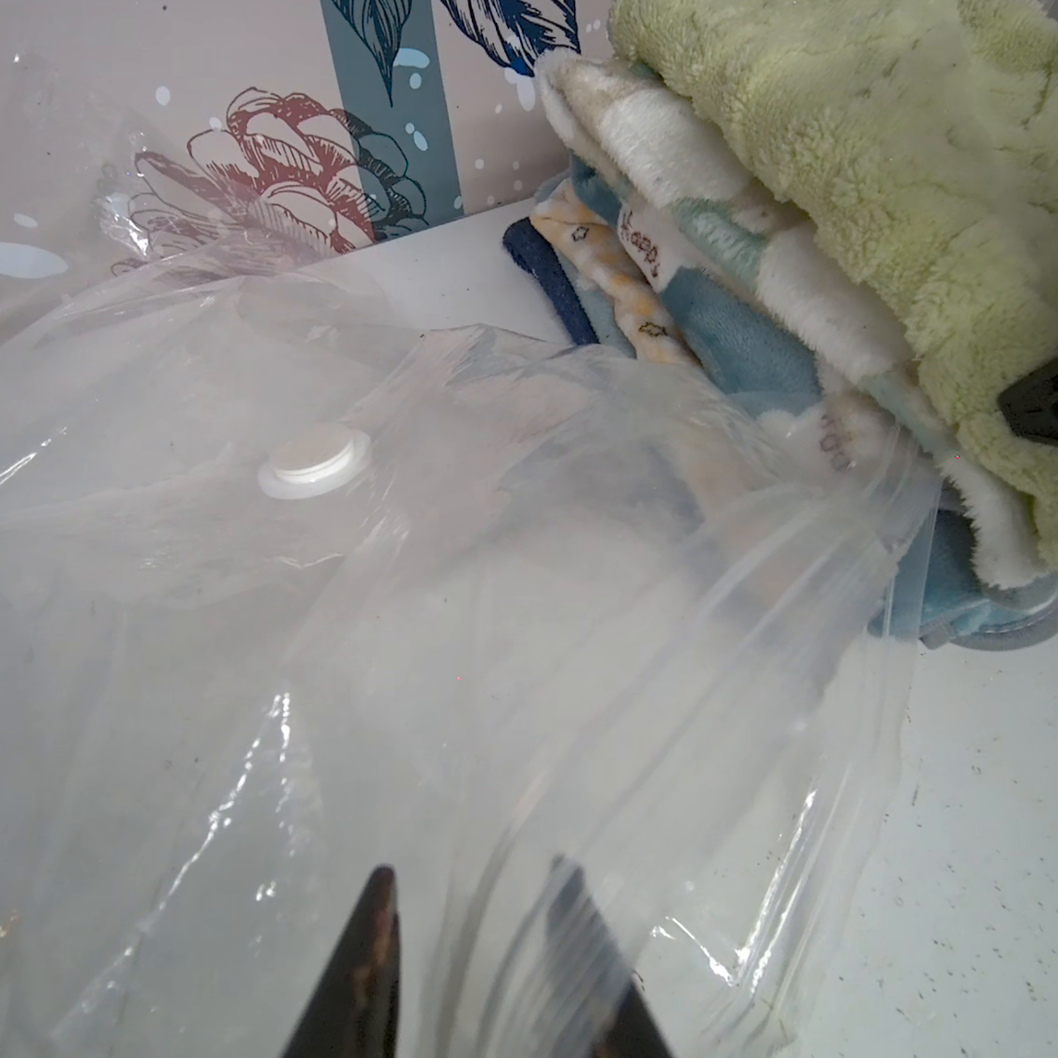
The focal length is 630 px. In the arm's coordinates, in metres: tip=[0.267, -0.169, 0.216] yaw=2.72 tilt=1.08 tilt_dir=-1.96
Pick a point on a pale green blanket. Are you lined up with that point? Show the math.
Pale green blanket: pixel (1011, 163)
Going straight down, the gripper lands at: (496, 955)
Gap right in the picture ~ 0.223 m
Gap up in the picture ~ 0.247 m
Picture right, in the arm's axes = (cos(yaw), sin(yaw)) = (cos(2.72), sin(2.72)) = (-0.912, 0.409)
Picture up, in the arm's axes = (-sin(yaw), cos(yaw)) = (-0.409, -0.912)
Move = gap right * picture right + gap up * picture up = 0.223 * (-0.912, 0.409) + 0.247 * (-0.409, -0.912) = (-0.304, -0.134) m
Target = tip + move = (0.267, -0.169) + (-0.304, -0.134) = (-0.037, -0.303) m
Distance to move = sqrt((-0.304)**2 + (-0.134)**2) = 0.332 m
Lined up (within 0.02 m)? 0.332 >= 0.02, so no
